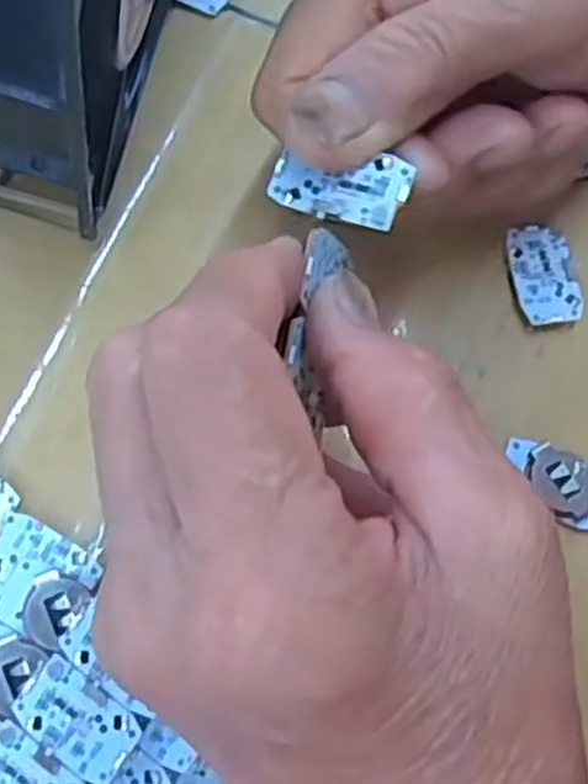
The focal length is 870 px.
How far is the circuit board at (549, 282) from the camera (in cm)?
25.0
